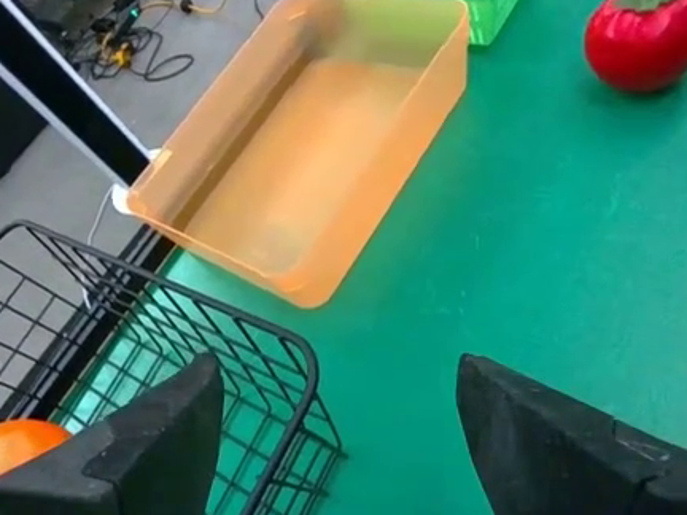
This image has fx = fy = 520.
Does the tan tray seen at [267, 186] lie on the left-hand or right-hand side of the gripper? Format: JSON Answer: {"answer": "left"}
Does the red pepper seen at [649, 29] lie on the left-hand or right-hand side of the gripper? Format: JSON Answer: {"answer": "right"}
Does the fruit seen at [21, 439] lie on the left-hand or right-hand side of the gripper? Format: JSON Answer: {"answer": "left"}
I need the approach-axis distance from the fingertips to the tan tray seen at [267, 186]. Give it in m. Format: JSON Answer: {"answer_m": 0.360}
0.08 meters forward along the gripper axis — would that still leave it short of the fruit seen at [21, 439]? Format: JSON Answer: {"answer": true}
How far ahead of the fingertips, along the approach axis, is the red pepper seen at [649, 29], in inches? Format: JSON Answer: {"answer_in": 9.9}
